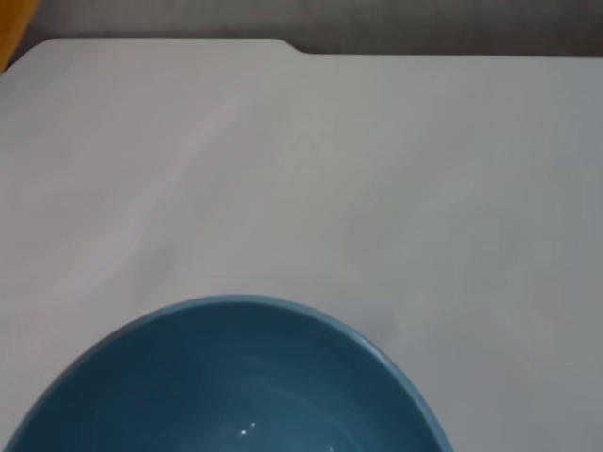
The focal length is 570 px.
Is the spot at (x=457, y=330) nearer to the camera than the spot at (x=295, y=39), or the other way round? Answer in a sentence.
When the spot at (x=295, y=39) and the spot at (x=457, y=330) are compared by distance to the camera, the closer is the spot at (x=457, y=330).

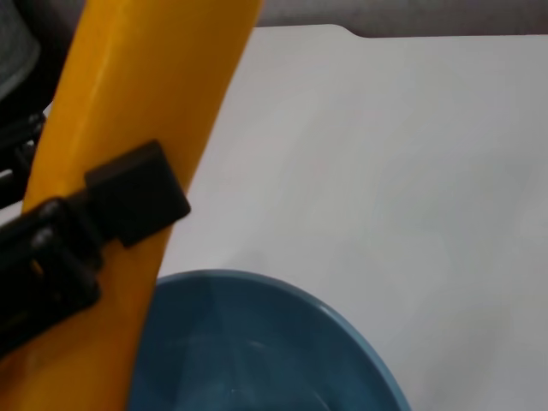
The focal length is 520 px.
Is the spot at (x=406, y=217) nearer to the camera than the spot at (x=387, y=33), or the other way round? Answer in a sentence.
When the spot at (x=387, y=33) and the spot at (x=406, y=217) are compared by distance to the camera, the closer is the spot at (x=406, y=217).

